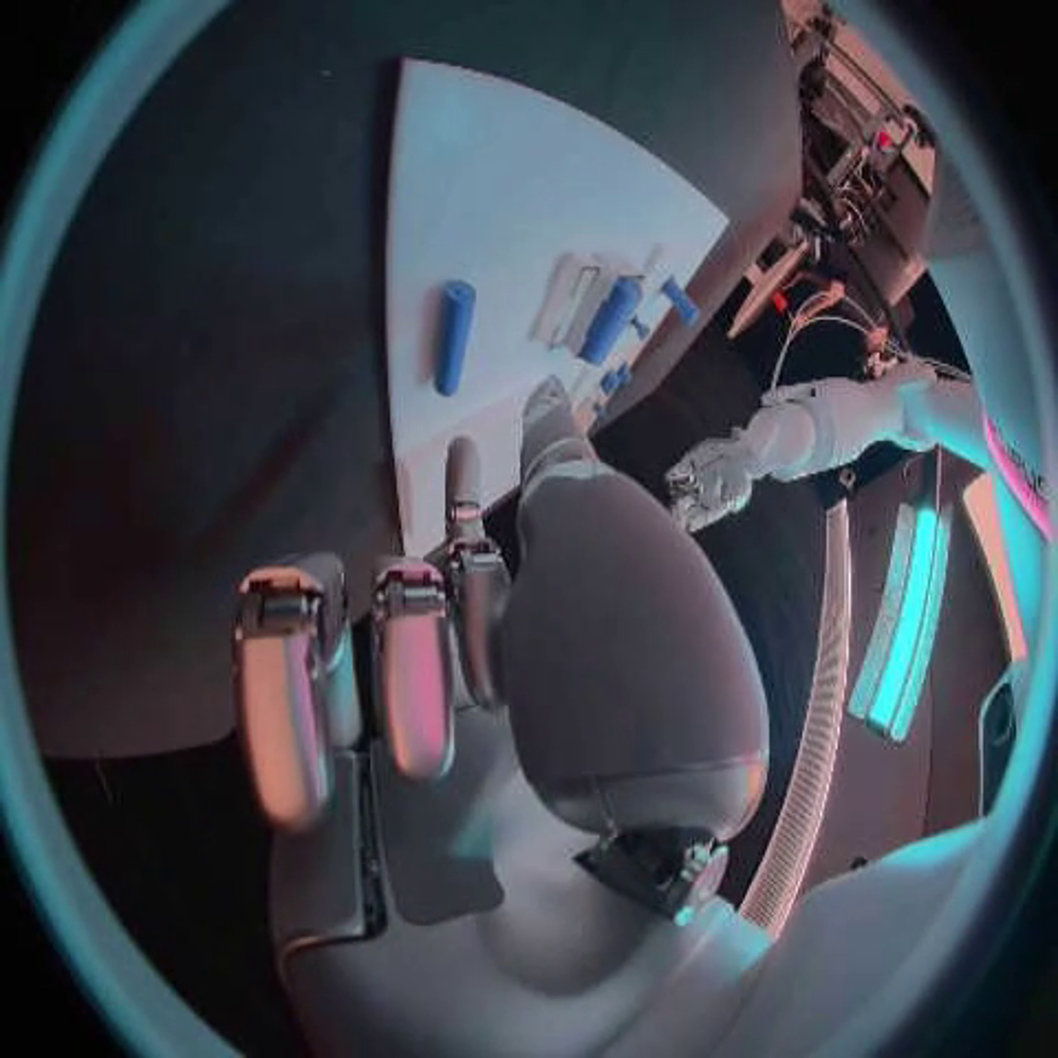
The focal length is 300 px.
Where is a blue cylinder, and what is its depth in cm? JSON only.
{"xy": [457, 298], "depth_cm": 10.9}
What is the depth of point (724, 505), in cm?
36.0
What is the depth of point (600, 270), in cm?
15.8
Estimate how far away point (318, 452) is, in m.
0.134
